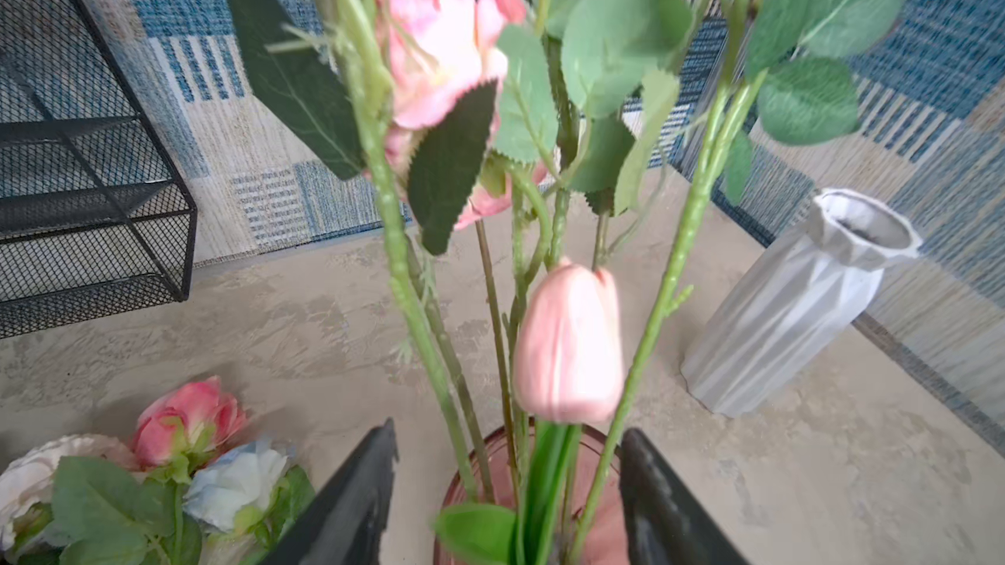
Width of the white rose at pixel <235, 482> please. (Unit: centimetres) The white rose at pixel <235, 482> measures 4.0cm across.
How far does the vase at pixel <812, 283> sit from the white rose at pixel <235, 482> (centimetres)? The 3D distance between the white rose at pixel <235, 482> and the vase at pixel <812, 283> comes to 46.1cm.
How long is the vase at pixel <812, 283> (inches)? Lengthwise, the vase at pixel <812, 283> comes in at around 9.6in.
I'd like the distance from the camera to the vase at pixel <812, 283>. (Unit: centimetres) The camera is separated from the vase at pixel <812, 283> by 30.4cm.
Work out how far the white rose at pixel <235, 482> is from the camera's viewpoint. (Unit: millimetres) The z-distance from the camera to the white rose at pixel <235, 482> is 292mm.
